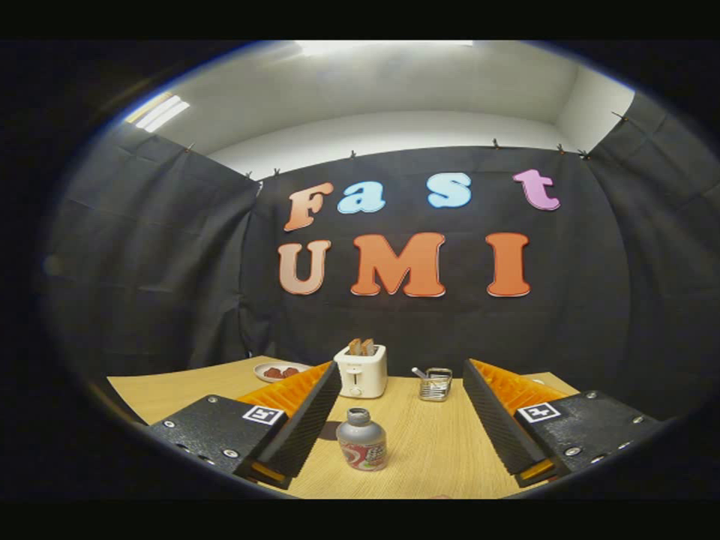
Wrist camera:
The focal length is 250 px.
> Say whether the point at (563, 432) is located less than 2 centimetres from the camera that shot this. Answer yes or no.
no
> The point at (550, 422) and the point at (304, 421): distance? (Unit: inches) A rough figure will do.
4 inches
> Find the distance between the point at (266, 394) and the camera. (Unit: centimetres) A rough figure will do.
9 centimetres
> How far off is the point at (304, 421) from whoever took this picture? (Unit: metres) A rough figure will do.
0.08 metres
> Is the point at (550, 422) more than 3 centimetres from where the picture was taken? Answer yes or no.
yes
